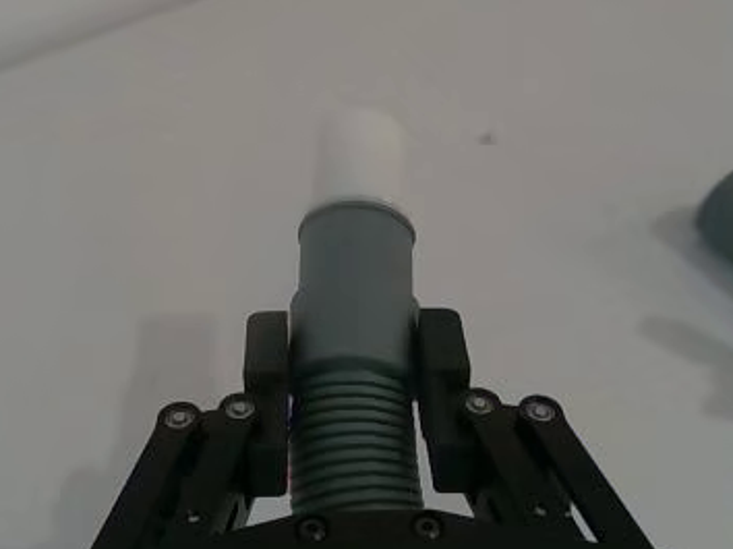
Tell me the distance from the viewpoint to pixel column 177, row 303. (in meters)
0.255 meters
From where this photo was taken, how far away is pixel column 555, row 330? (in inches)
9.6 inches
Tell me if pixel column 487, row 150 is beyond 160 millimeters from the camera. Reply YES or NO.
YES
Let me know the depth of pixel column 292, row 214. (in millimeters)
280 millimeters
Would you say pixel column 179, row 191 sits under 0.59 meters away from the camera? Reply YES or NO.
YES
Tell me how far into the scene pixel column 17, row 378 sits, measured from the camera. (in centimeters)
23.7 centimeters
